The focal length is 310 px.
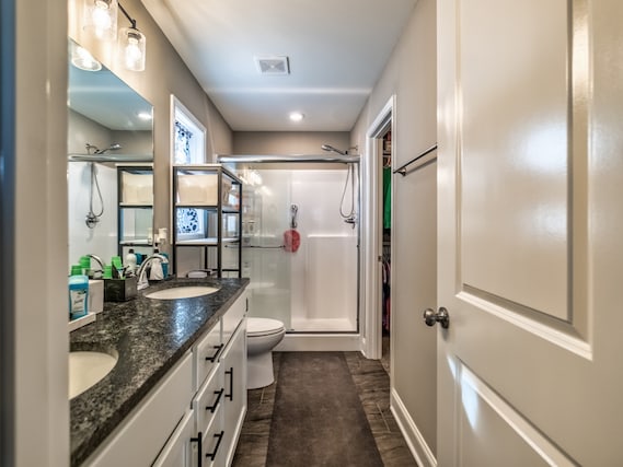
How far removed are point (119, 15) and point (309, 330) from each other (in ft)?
9.22

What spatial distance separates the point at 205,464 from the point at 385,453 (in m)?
1.06

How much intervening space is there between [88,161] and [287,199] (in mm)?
2279

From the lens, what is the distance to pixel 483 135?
76cm

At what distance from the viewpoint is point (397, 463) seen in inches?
63.7

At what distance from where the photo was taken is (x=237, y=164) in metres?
3.25

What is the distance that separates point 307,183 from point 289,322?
1641mm

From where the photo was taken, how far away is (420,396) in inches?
63.9

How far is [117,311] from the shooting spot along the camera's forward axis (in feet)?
3.88

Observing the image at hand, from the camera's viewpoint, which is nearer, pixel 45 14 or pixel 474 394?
pixel 45 14

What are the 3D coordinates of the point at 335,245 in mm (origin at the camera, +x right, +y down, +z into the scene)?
(286, 146, 3761)

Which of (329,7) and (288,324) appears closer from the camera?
(329,7)

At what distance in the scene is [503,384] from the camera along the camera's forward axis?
67cm

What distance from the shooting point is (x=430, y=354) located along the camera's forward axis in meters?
1.51

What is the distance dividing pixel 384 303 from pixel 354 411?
154 centimetres

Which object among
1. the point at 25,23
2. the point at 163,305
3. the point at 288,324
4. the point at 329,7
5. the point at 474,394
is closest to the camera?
the point at 25,23

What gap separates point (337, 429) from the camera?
1.87 metres

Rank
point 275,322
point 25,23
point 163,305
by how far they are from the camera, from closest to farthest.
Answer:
1. point 25,23
2. point 163,305
3. point 275,322

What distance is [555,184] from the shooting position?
55cm

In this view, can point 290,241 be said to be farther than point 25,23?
Yes

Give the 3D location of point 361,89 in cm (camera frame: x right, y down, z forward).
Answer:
(42, -122, 262)

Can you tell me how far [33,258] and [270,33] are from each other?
6.50ft

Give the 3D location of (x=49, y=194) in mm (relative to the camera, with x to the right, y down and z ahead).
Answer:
(-273, -41, 315)
